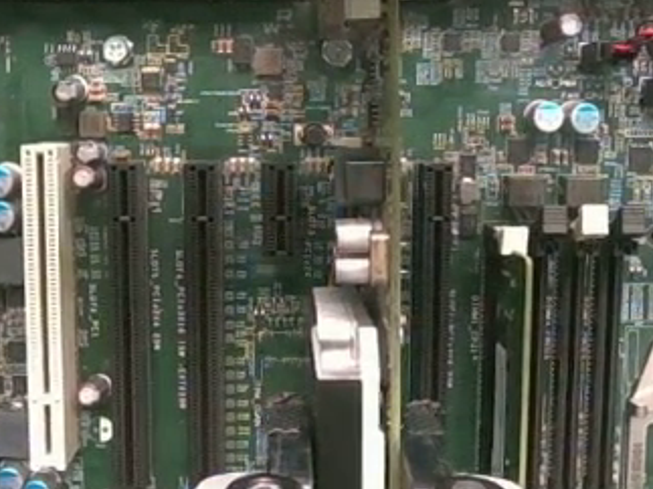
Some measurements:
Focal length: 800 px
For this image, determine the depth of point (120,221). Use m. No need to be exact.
Approximately 0.21 metres
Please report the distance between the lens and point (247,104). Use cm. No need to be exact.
Approximately 21 centimetres
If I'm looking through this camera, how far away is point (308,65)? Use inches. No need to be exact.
Approximately 8 inches
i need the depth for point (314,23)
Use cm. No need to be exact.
Approximately 21 centimetres
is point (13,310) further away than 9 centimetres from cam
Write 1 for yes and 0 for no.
1
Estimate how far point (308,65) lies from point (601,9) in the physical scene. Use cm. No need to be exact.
Approximately 8 centimetres
